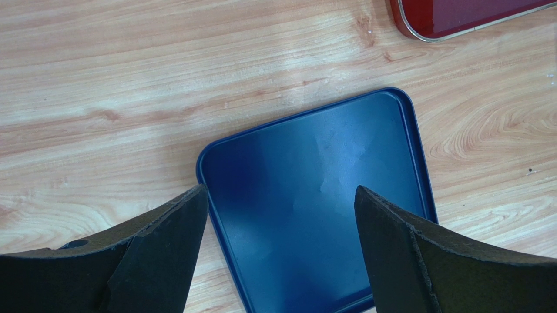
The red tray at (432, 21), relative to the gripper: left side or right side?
right
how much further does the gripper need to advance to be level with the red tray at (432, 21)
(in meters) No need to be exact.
0.17
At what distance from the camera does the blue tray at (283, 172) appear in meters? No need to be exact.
0.23
